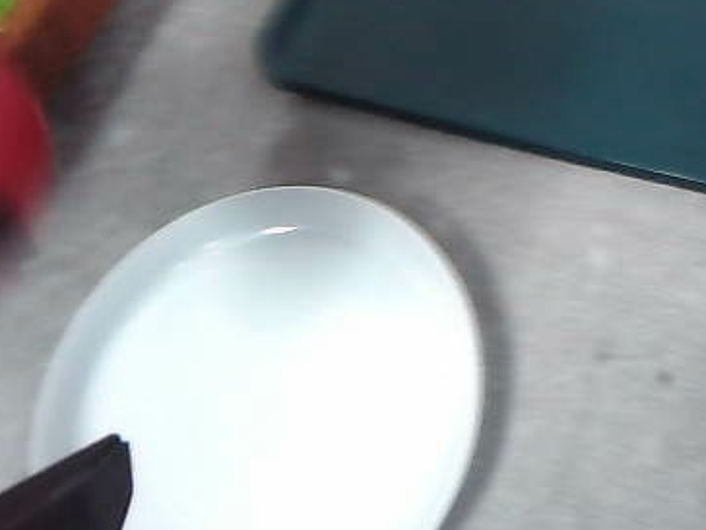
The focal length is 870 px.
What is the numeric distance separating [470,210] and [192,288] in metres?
0.126

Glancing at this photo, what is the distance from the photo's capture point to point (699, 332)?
1.034 feet

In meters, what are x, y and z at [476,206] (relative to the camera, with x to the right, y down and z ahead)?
(0.052, -0.025, 0.368)

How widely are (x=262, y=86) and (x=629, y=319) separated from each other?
214 mm

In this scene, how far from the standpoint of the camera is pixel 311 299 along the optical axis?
37.2 cm

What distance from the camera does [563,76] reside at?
0.374m

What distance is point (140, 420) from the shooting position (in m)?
0.377

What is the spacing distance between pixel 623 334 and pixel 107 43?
0.315 metres

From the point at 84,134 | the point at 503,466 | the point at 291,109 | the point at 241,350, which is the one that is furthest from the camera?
the point at 84,134

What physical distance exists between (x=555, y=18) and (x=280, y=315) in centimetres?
18.1

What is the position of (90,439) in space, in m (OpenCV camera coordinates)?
(-0.108, 0.072, 0.380)

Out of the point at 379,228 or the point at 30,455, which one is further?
the point at 30,455

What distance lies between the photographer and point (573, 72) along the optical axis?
14.69 inches

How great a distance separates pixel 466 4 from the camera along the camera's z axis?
0.408 metres

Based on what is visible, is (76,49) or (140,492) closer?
(140,492)

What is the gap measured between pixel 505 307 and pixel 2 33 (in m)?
0.258

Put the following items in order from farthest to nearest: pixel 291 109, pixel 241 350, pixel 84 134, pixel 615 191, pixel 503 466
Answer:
pixel 84 134 → pixel 291 109 → pixel 241 350 → pixel 615 191 → pixel 503 466

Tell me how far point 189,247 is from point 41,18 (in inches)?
5.48

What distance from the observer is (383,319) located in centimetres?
35.6

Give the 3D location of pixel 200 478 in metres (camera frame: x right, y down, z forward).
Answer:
(-0.060, 0.085, 0.358)

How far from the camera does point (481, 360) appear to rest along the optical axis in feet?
1.117

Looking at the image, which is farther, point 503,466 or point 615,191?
point 615,191

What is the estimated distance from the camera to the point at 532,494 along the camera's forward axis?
314 mm
